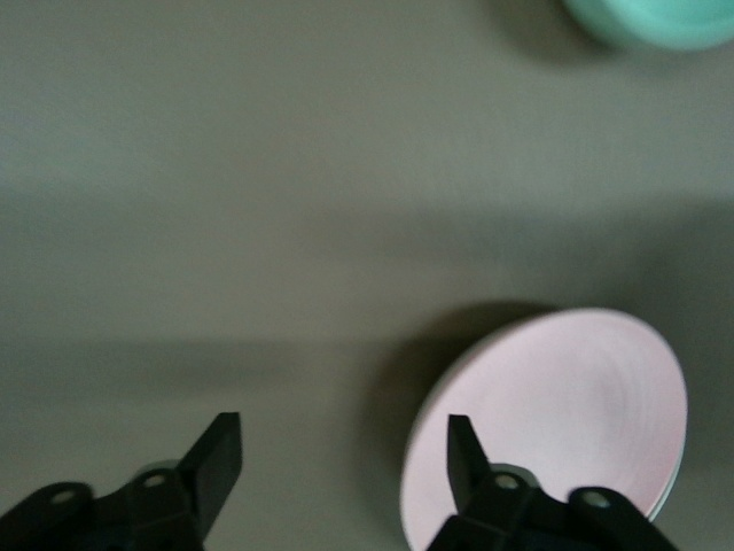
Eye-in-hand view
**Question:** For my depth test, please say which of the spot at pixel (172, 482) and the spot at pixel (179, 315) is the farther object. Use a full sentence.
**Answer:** Between the spot at pixel (172, 482) and the spot at pixel (179, 315), the more distant from the lens is the spot at pixel (179, 315).

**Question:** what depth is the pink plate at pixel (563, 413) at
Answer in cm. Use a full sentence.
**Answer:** Seen from the camera, the pink plate at pixel (563, 413) lies at a depth of 27.7 centimeters.

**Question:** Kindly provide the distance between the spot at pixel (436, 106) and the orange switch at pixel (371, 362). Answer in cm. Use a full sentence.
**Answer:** I can't tell, because I don't see any orange switch.

